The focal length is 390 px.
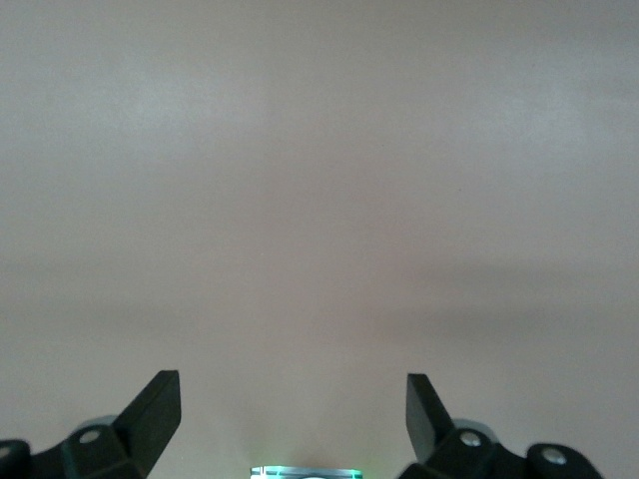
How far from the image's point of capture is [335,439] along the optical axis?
657 mm

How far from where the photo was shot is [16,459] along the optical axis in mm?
96

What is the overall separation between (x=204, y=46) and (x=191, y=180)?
0.19 m

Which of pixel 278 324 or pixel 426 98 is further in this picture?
pixel 278 324

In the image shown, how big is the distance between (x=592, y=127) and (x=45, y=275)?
866 mm

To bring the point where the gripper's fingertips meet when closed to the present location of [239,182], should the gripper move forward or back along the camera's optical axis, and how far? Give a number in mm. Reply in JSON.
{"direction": "forward", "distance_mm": 416}

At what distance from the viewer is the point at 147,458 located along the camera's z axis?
0.405ft

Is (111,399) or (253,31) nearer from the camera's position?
(253,31)

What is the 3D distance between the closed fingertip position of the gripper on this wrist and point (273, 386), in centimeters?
51.6

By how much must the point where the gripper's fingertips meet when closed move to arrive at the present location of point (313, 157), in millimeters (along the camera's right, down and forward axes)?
(-2, -184, 407)

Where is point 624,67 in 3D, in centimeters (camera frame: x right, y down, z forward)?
(42.6, -24.5, 53.9)

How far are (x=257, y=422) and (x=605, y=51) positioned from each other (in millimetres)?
775

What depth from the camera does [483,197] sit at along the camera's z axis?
576 millimetres

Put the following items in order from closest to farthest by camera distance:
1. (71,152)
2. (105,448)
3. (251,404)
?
(105,448)
(71,152)
(251,404)

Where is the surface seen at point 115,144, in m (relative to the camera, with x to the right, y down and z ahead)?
(-0.308, -0.145, 0.572)

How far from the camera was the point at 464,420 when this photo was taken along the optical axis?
63.5 centimetres

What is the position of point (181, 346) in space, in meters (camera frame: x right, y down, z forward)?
(-0.231, 0.173, 0.631)

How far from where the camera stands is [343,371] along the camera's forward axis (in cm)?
63.3

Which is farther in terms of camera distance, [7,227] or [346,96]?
[7,227]

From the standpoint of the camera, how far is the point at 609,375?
62.2 cm

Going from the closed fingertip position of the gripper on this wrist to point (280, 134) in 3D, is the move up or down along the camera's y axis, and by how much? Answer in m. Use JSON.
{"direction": "up", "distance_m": 0.216}

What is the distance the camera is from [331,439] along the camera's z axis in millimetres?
657

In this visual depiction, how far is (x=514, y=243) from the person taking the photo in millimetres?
588

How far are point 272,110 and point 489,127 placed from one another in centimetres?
31.7

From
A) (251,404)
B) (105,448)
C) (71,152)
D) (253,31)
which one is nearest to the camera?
(105,448)

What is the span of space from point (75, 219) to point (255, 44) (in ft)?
1.25

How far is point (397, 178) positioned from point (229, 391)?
17.45 inches
